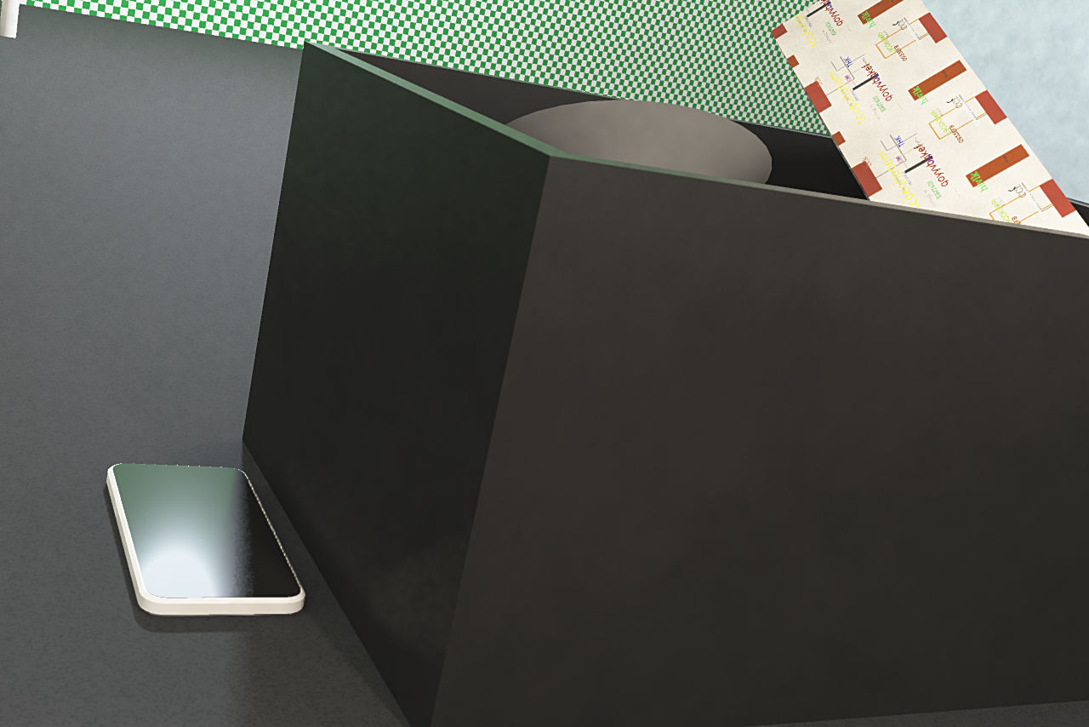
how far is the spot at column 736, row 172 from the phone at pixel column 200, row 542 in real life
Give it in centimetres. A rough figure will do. 31 cm.
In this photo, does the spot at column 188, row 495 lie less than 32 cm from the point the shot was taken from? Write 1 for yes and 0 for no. 0
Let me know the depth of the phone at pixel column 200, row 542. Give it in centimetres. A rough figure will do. 58 cm.
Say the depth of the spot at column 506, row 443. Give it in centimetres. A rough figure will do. 45 cm.
